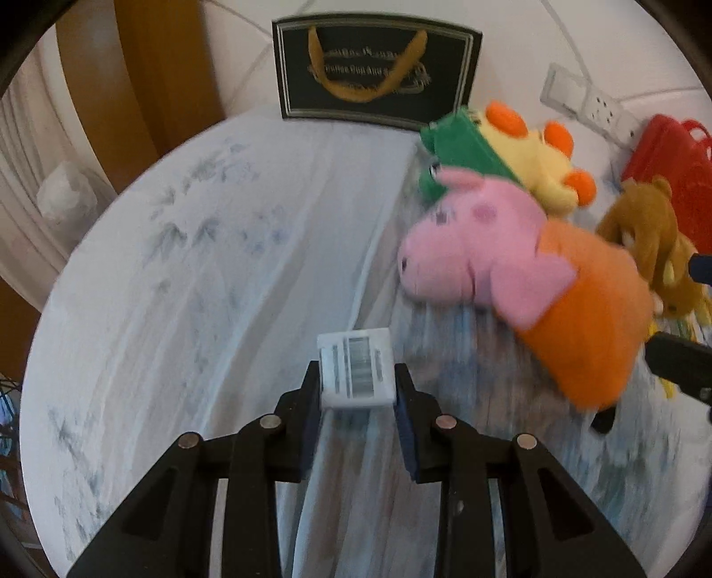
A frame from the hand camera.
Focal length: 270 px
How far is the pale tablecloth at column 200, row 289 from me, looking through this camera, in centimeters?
19.3 centimeters.
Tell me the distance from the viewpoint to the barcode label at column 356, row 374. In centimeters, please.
10.6 centimeters.
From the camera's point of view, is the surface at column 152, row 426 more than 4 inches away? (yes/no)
Yes.
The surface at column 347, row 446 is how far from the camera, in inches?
5.5 inches.
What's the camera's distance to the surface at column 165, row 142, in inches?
15.6 inches.
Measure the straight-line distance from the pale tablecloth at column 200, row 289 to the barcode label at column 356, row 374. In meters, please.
0.155 meters.
